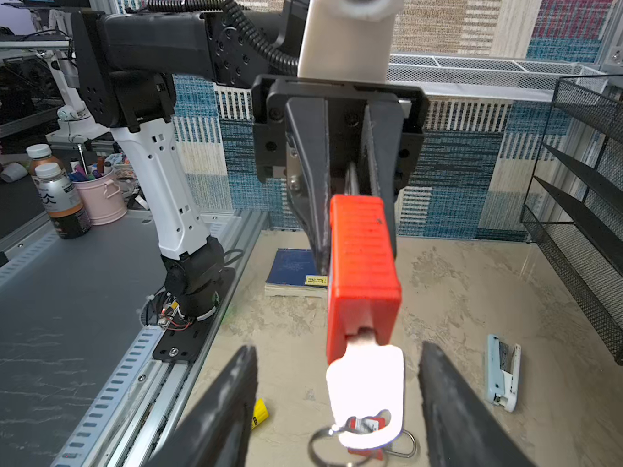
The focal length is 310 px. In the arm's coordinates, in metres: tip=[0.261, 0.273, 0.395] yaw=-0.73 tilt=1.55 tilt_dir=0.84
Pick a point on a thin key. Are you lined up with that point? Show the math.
Thin key: at (369, 361)
Spot straight below the gripper: (336, 366)
Gap right in the picture ≈ 0.009 m
Gap up in the picture ≈ -0.003 m
Picture right, in the arm's axes = (cos(yaw), sin(yaw)) = (cos(-0.73), sin(-0.73)) = (0.745, -0.667)
Picture up, in the arm's axes = (-sin(yaw), cos(yaw)) = (0.667, 0.745)
Move = gap right × picture right + gap up × picture up = 0.009 × (0.745, -0.667) + (-0.003) × (0.667, 0.745) = (0.005, -0.008) m
Goal = tip + move = (0.261, 0.273) + (0.005, -0.008) = (0.266, 0.265) m
Distance to move = √(0.005² + (-0.008)²) = 0.009 m
Lined up (within 0.02 m)? 0.009 < 0.02, so yes
